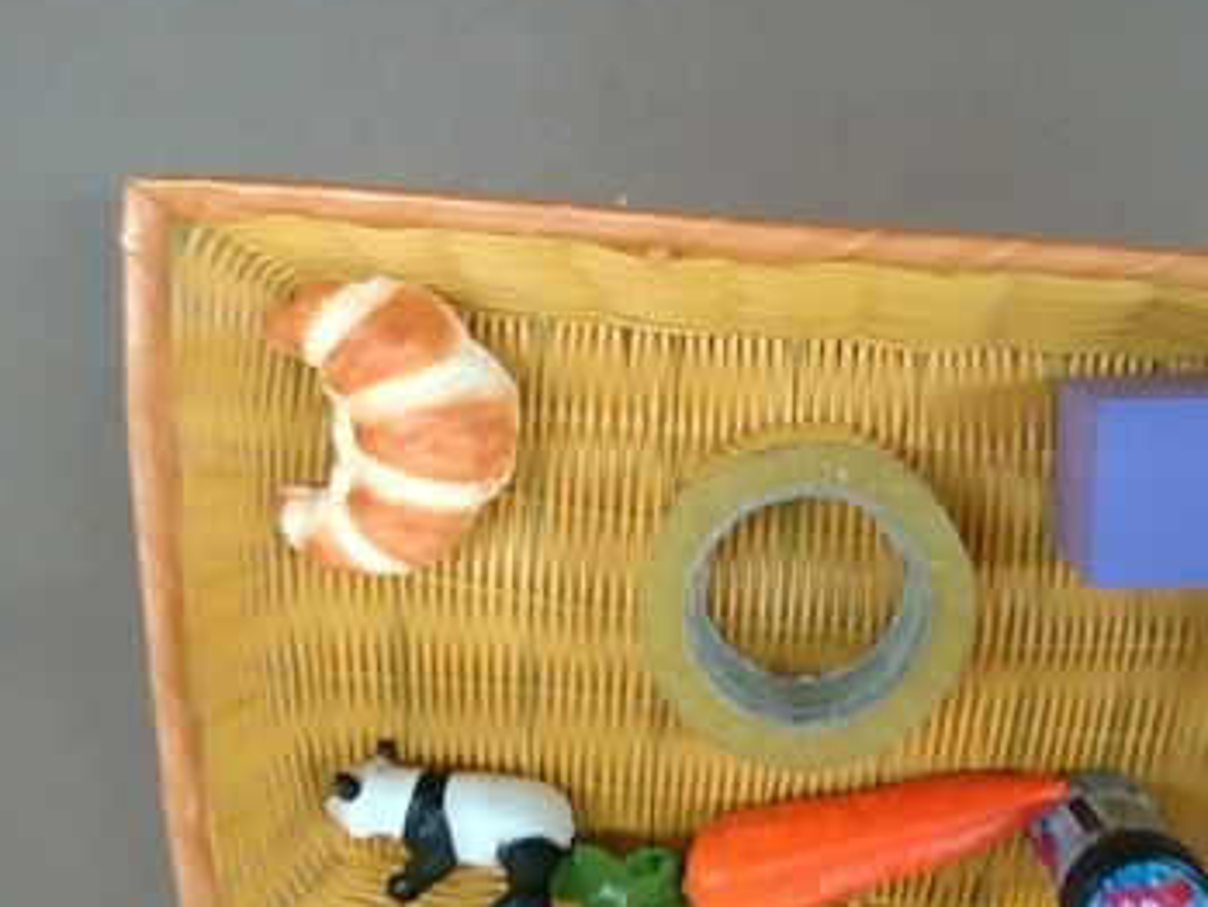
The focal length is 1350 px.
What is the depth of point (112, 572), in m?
0.496
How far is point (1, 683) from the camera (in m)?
0.509
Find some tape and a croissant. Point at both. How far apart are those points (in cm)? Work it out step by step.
Tape: at (773, 718), depth ≈ 45.7 cm
Croissant: at (427, 413), depth ≈ 42.7 cm
Gap across the image ≈ 14.9 cm
Depth gap = 45.7 − 42.7 = 3.0 cm
Distance = √(gap across the image² + depth gap²) = √(14.9² + 3.0²) = 15.2 cm
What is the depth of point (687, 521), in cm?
43.6
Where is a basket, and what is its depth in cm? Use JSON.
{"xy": [662, 337], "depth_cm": 46.9}
